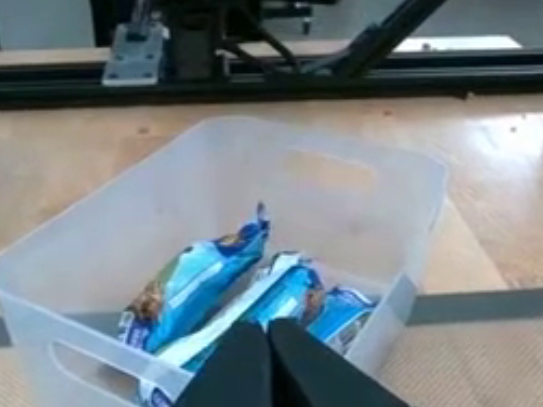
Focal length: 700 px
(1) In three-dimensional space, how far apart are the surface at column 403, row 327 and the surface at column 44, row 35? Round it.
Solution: around 285 centimetres
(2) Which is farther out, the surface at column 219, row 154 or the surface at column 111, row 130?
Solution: the surface at column 111, row 130
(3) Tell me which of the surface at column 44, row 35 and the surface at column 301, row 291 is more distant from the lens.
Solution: the surface at column 44, row 35
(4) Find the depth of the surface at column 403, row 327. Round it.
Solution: around 38 centimetres
